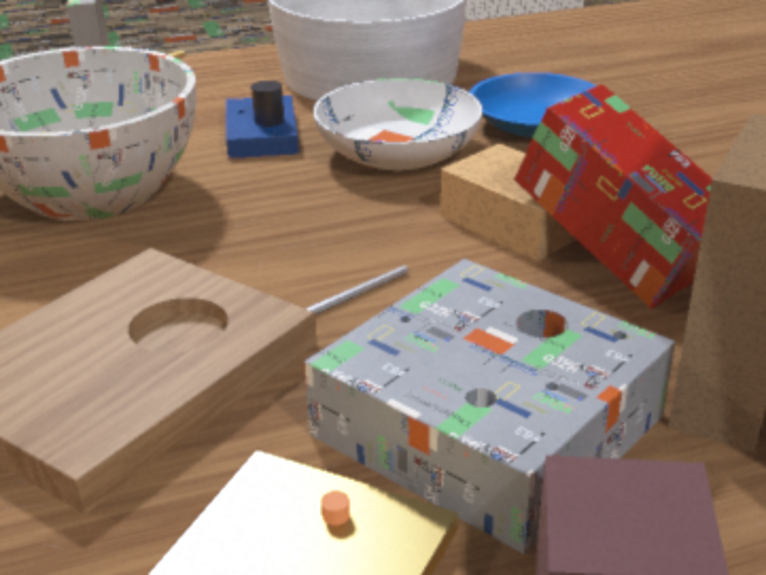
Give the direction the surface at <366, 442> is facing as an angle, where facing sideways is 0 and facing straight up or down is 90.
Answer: 0°
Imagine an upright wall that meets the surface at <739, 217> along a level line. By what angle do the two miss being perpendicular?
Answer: 90°
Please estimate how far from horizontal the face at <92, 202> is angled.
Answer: 53°
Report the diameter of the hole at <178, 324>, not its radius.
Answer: 4.4 cm
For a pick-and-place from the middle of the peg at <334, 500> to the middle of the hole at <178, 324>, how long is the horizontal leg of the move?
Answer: 13.5 cm
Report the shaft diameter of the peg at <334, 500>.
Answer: 1.1 cm
